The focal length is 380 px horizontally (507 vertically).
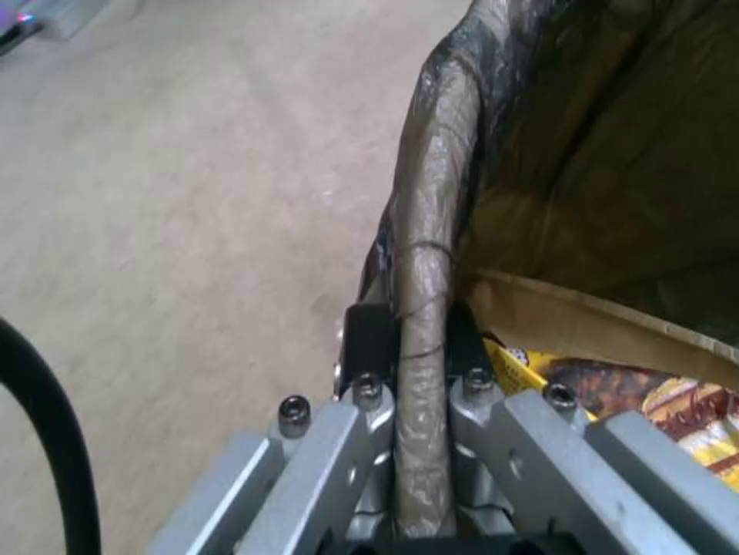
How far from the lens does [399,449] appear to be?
9.7 cm

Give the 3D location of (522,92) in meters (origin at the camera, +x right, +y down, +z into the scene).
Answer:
(0.063, -0.057, 0.154)

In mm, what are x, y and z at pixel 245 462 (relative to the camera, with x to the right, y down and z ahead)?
(-27, 30, 83)

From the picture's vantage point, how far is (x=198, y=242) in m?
0.612

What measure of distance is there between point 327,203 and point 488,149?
520 mm

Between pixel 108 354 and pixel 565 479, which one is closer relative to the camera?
pixel 565 479

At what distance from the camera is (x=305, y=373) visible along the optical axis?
50.2 centimetres

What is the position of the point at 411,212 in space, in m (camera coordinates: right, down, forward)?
(0.014, -0.016, 0.119)

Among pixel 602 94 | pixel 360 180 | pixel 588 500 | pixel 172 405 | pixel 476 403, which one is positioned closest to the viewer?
pixel 588 500

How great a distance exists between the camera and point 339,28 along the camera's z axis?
0.892 metres

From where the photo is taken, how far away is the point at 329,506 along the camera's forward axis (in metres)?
0.078

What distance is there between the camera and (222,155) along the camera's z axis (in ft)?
2.314

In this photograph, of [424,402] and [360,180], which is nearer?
[424,402]

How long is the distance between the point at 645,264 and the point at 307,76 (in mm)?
737

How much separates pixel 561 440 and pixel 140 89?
957mm

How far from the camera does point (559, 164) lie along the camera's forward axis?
0.635 feet

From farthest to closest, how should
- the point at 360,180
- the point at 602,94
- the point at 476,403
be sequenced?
the point at 360,180 → the point at 602,94 → the point at 476,403

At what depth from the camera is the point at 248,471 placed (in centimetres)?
8.2

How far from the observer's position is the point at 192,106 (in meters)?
0.773

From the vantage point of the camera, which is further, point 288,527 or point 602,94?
point 602,94

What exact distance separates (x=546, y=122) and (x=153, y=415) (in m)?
0.508

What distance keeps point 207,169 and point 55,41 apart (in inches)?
22.56

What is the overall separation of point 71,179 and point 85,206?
7.3 centimetres
